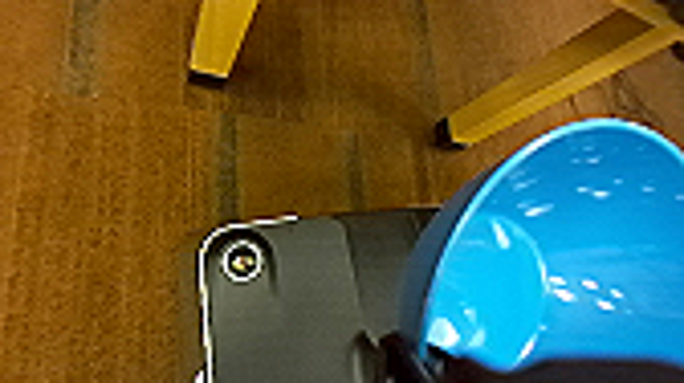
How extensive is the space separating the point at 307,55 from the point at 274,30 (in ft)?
0.331

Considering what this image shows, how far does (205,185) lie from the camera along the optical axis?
781mm

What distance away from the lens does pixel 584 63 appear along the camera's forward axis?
73.6 centimetres

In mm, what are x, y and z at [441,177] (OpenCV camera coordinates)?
(293, -43, 1083)

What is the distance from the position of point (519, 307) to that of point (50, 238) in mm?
764

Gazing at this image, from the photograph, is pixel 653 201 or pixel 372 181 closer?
pixel 653 201

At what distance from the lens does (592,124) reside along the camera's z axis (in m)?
0.144

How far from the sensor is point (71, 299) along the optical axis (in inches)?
25.50

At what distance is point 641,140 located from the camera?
0.152 meters

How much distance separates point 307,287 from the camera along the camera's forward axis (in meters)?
0.536

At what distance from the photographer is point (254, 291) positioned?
0.503 meters

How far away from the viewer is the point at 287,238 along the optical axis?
55.0 centimetres

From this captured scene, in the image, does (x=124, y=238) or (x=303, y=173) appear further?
(x=303, y=173)

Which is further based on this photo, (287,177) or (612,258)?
(287,177)

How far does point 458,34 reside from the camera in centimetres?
126.7

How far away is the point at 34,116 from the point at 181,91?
262mm

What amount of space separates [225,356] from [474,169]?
0.929m

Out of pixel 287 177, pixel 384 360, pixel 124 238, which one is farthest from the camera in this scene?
pixel 287 177

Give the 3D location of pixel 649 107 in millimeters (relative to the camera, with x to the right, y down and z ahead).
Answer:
(1460, -399, 1750)

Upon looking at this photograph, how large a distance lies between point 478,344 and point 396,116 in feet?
3.047

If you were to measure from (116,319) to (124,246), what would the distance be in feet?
0.432

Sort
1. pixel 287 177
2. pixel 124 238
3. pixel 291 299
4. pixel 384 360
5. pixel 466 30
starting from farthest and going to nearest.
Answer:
pixel 466 30 → pixel 287 177 → pixel 124 238 → pixel 291 299 → pixel 384 360

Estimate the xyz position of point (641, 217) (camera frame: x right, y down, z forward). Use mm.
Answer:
(143, 13, 177)
